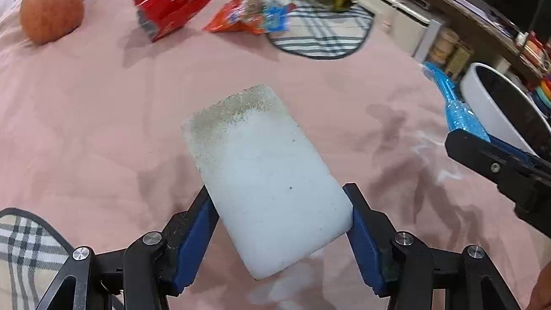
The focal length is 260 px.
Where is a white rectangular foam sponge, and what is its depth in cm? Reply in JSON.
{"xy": [279, 202], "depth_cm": 9.4}
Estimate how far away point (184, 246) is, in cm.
7.3
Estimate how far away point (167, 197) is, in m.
0.140
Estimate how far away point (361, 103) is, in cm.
21.9
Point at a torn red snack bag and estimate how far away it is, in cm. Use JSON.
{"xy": [167, 10], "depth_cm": 20.9}
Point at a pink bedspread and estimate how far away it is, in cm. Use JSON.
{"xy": [66, 132], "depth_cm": 15.0}
